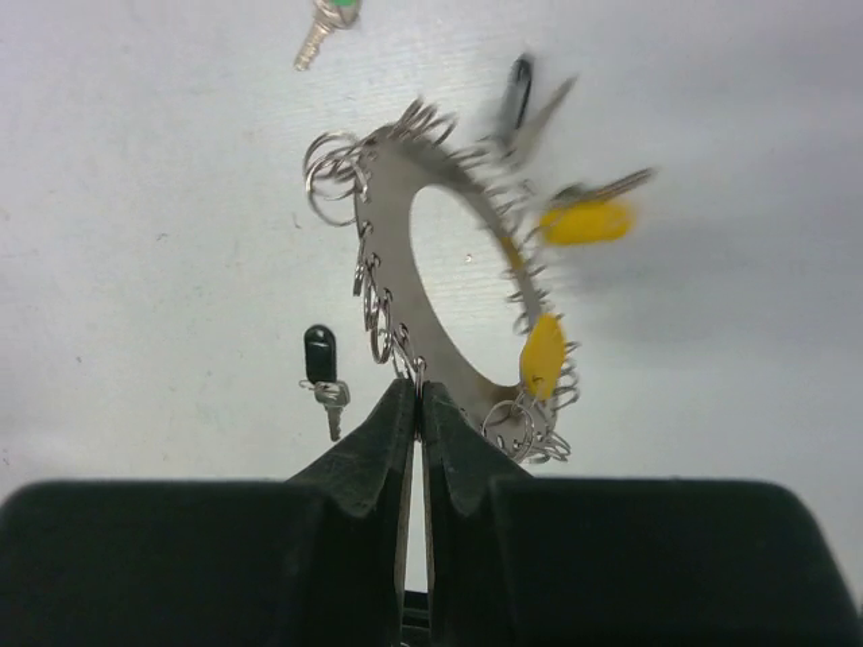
Question: How wide does the yellow key at (x=583, y=223) measure (inches)? Just the number.
Answer: 0.8

Question: Next: overall length of the yellow key at (x=583, y=223). Give it in inches. Just the number.
Answer: 1.9

Question: What's the distance from my viewpoint to the yellow key at (x=583, y=223) (inches)? Just the number.
Answer: 11.3

